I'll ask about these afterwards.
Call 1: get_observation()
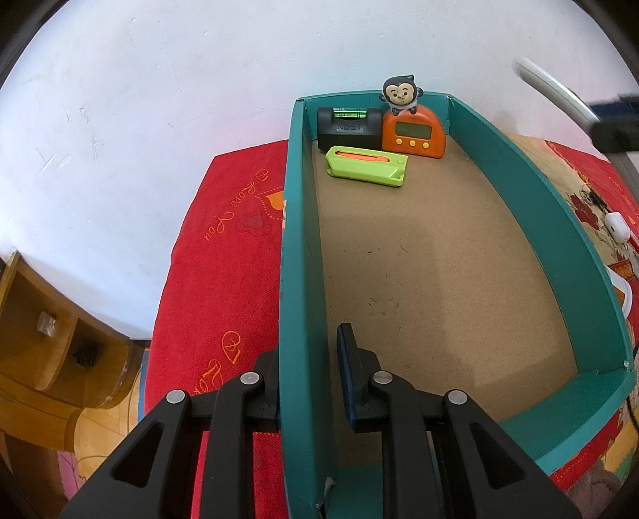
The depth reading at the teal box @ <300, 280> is 9.2 centimetres.
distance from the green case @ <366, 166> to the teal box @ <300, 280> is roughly 11.8 centimetres
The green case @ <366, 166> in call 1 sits 16.9 centimetres from the camera.
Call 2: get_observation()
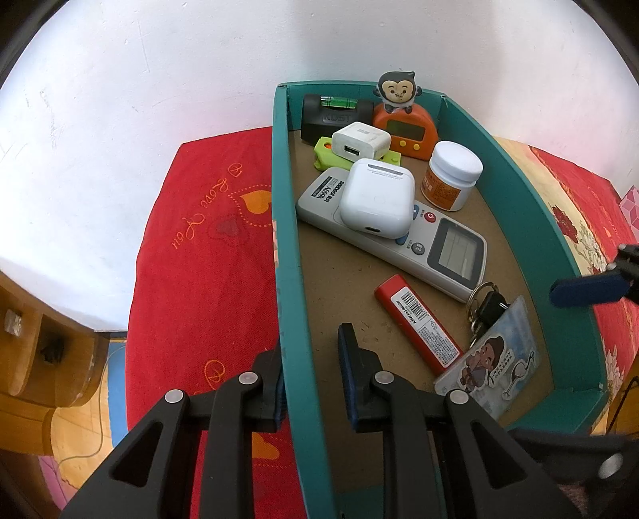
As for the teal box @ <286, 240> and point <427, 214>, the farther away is point <427, 214>.
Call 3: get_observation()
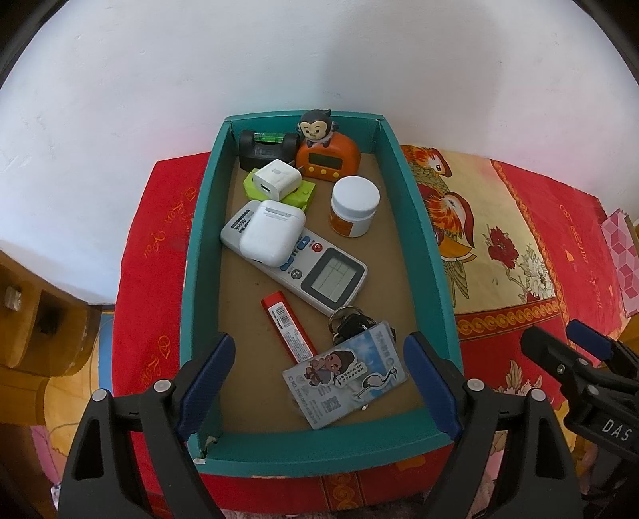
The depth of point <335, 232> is 23.8 centimetres.
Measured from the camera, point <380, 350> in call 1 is 11.9 centimetres away.
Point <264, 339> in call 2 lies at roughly 14.4 centimetres from the camera.
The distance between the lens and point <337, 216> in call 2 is 14.7 centimetres.
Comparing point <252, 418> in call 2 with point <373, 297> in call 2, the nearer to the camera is point <252, 418> in call 2.
